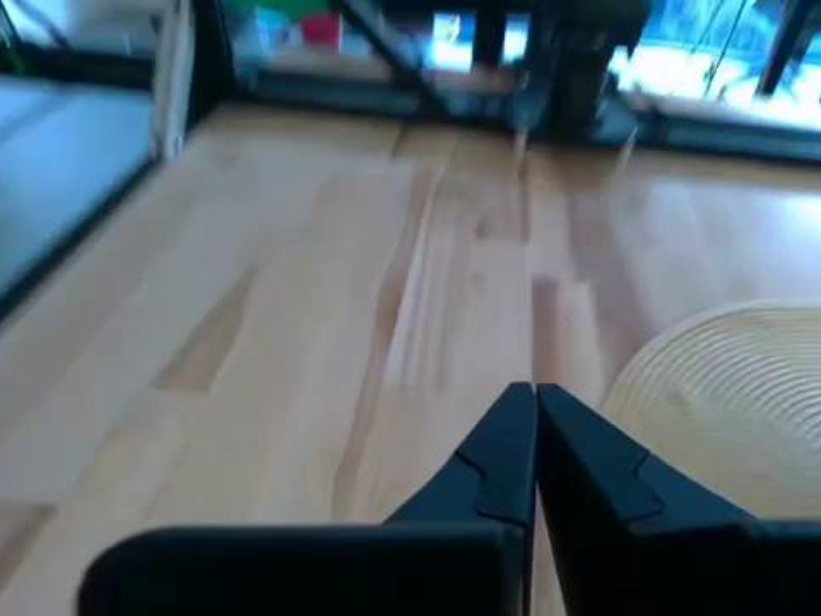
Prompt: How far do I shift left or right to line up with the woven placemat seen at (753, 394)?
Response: Something like 6.1 in right.

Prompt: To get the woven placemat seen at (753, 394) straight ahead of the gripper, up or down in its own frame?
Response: It's down.

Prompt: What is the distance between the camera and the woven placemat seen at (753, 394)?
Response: Roughly 13.5 in from the viewpoint.

